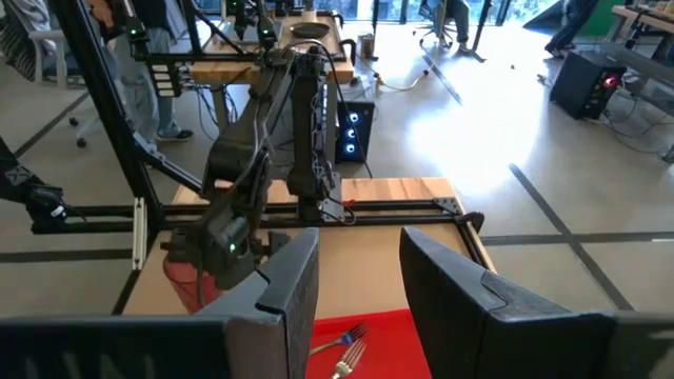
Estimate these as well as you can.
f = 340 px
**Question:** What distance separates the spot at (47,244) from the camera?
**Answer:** 6 feet

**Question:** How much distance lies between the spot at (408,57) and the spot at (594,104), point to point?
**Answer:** 7 feet

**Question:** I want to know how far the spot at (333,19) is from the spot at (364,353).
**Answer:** 8 feet

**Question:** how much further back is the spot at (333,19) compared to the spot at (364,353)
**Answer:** 6 feet

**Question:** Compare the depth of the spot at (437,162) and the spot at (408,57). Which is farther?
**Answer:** the spot at (408,57)

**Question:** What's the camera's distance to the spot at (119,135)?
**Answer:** 2 feet

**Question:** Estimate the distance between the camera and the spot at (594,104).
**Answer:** 11 feet

